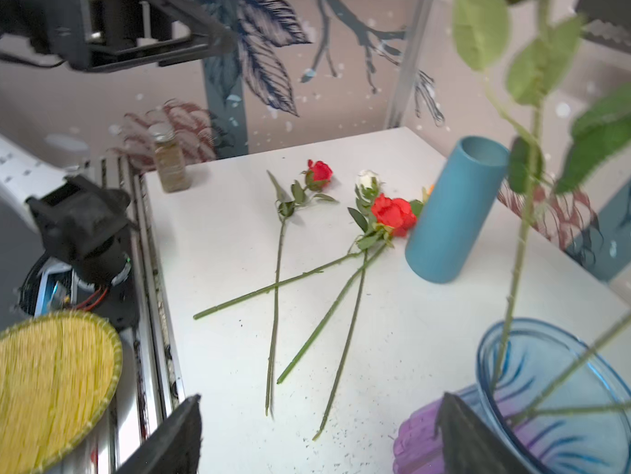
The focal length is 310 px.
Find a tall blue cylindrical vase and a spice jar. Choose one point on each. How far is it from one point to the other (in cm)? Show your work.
Tall blue cylindrical vase: at (444, 234), depth: about 45.5 cm
Spice jar: at (167, 150), depth: about 56.1 cm
Offset in the image plane: about 48.5 cm
Depth offset = 56.1 - 45.5 = 10.6 cm
Distance = sqrt(offset in the image plane^2 + depth offset^2) = sqrt(48.5^2 + 10.6^2) = 49.6 cm
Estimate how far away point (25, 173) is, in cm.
36.2
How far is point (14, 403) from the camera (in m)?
0.334
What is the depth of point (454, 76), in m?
0.761
